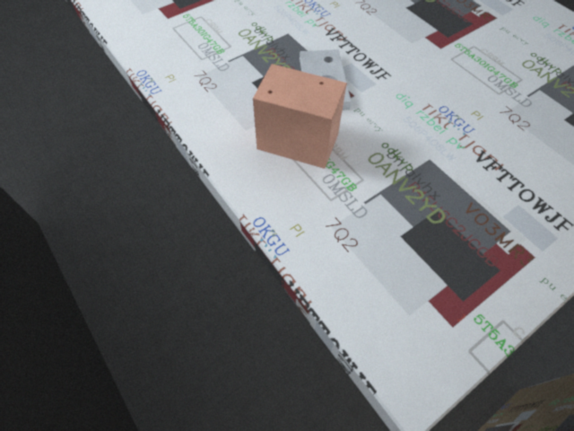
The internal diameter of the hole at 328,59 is 1.1 centimetres.
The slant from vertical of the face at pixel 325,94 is 90°.
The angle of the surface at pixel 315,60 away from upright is 90°.
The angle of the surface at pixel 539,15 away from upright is 90°.
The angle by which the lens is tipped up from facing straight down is 31°.
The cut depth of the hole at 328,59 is 0.6 centimetres.
